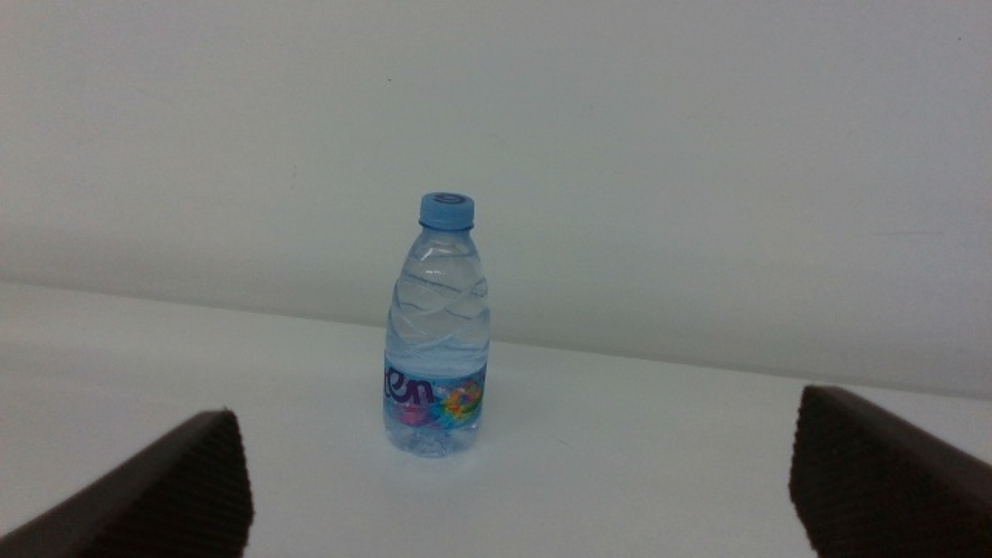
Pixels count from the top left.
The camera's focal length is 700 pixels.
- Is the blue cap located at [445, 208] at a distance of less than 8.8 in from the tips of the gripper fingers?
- Nope
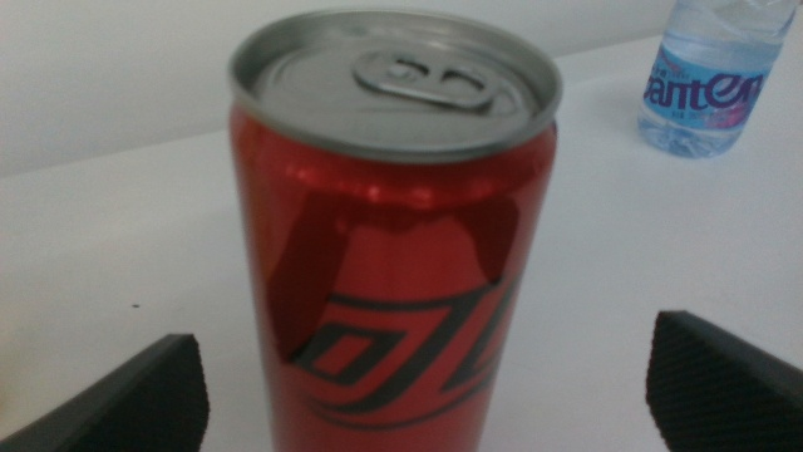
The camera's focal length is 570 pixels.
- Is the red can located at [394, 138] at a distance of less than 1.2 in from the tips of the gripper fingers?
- Nope
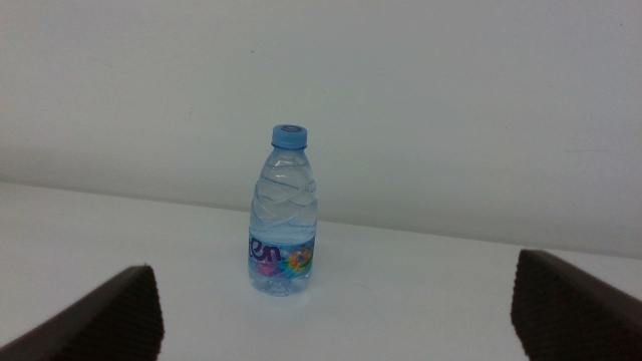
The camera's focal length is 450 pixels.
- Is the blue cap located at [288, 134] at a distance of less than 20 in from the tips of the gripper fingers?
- Yep
